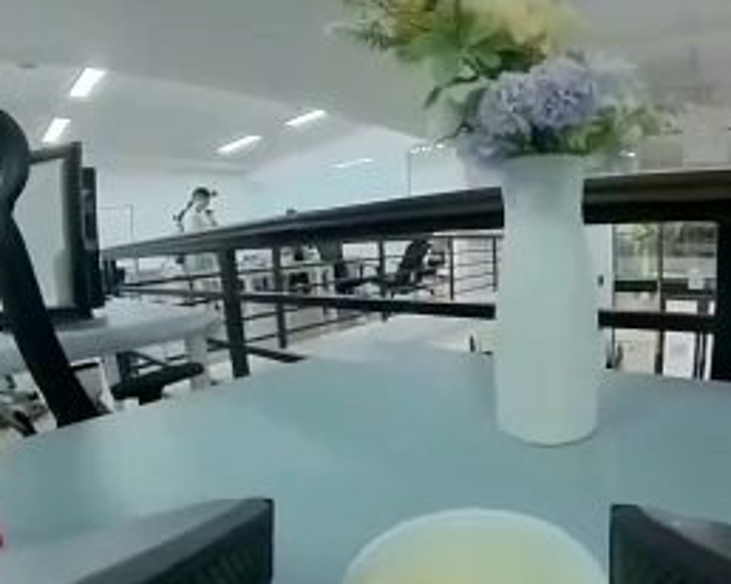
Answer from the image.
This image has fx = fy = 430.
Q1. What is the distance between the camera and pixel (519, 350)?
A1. Depth: 356 mm.

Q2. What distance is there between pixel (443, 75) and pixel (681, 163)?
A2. Looks like 6297 mm.

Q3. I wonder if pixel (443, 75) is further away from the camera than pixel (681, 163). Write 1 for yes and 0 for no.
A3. 0

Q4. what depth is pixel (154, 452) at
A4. I'd say 388 mm.

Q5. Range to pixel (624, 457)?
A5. Looks like 286 mm.

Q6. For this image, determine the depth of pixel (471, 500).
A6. I'd estimate 270 mm.

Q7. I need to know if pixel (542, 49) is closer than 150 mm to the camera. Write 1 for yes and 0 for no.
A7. 0

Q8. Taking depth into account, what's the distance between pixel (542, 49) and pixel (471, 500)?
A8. That's roughly 332 mm.

